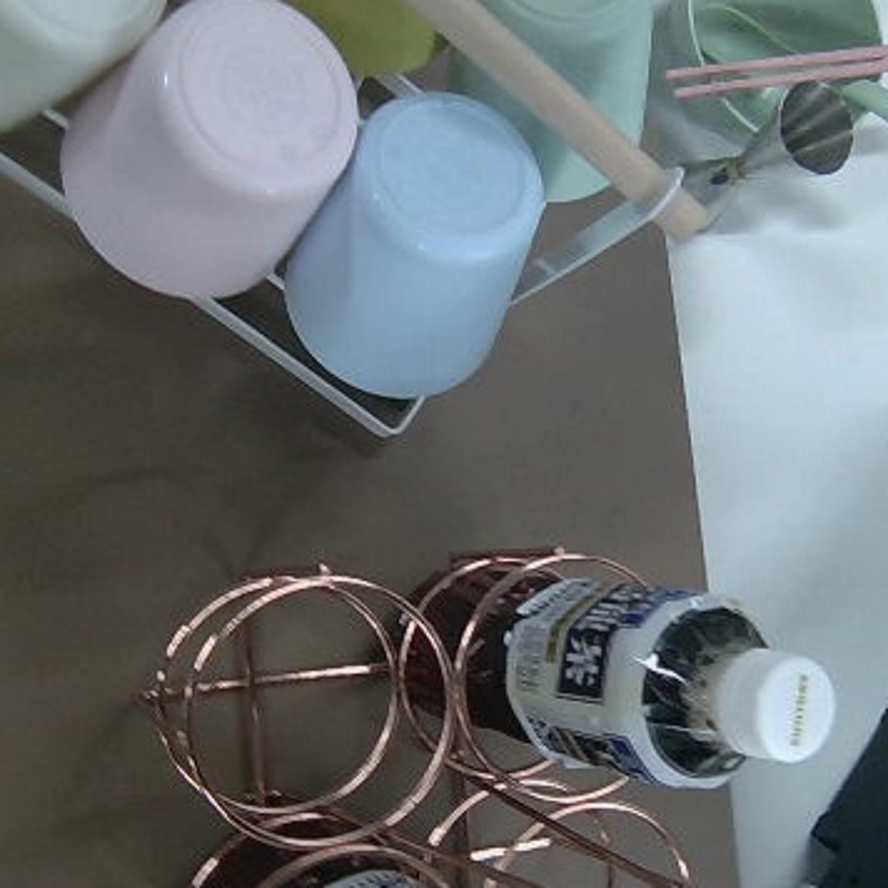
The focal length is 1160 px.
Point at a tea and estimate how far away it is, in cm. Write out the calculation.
Pixel: (622, 684)
Endpoints: (608, 768), (634, 585)
Size in pixels = √((634 − 608)² + (768 − 585)²) = 185 px
True size ≈ 5.7 cm
Distance = focal length × true size / size in pixels = 1160 × 5.7 / 185 = 35.7 cm
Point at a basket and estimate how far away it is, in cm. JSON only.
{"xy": [455, 819], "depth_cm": 48.0}
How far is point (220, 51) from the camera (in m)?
0.30
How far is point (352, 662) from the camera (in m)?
0.48
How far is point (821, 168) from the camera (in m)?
0.58
